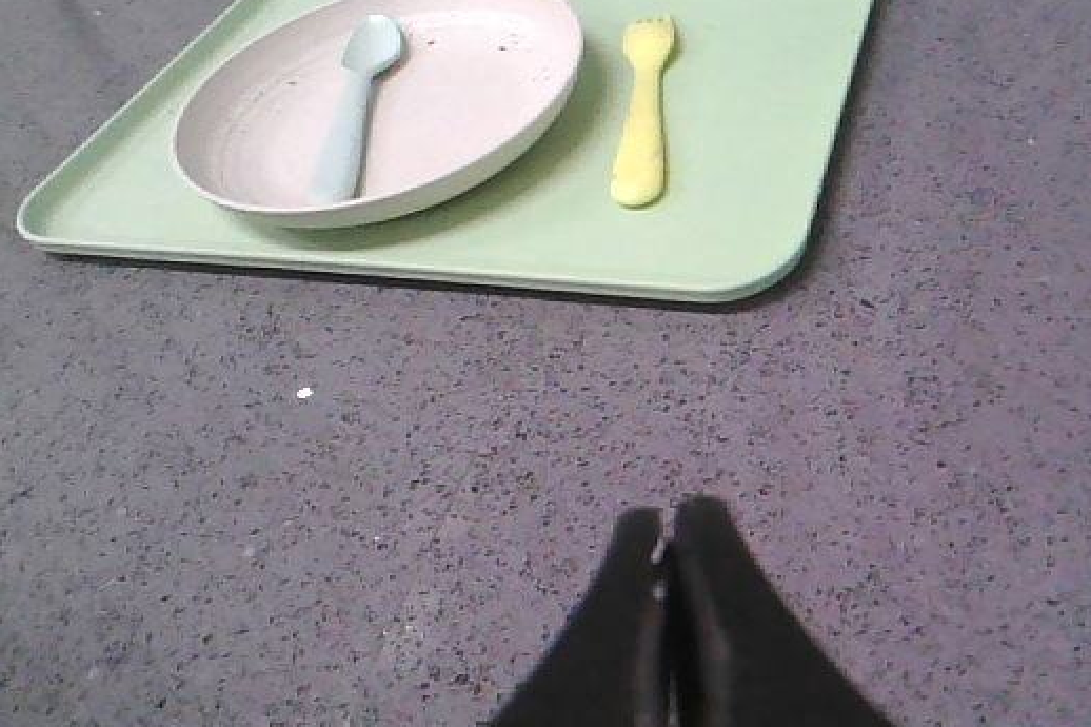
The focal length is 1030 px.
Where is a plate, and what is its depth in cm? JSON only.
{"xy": [485, 79], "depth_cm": 51.5}
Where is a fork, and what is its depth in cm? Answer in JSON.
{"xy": [649, 38], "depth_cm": 51.2}
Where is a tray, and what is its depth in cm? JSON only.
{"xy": [769, 17], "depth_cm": 52.0}
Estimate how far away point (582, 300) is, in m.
0.400
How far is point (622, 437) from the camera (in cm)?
34.7
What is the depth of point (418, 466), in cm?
35.2
